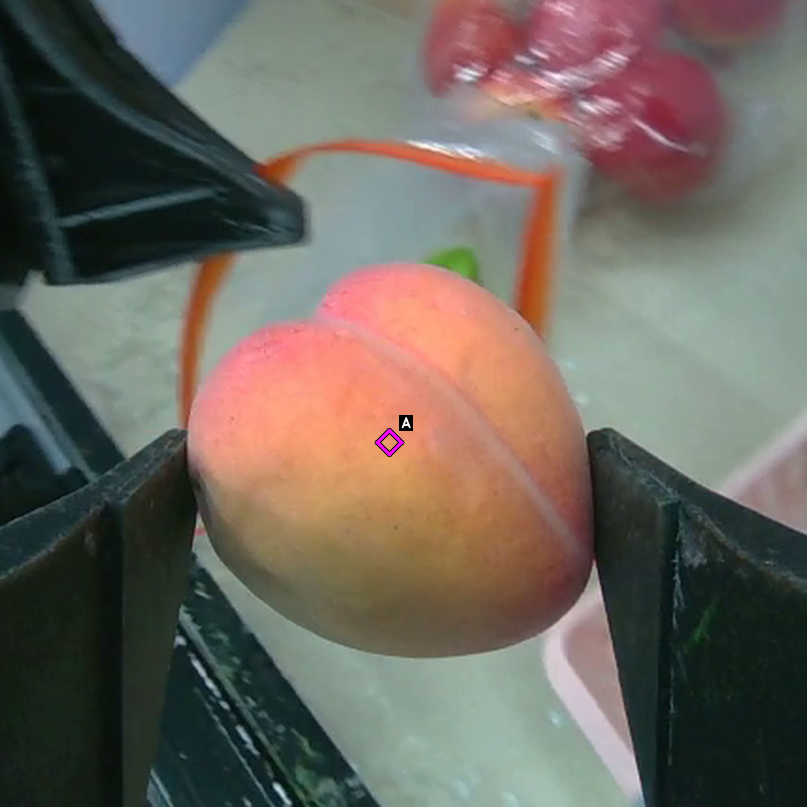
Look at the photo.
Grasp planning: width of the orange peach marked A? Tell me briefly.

About 6.7 cm across.

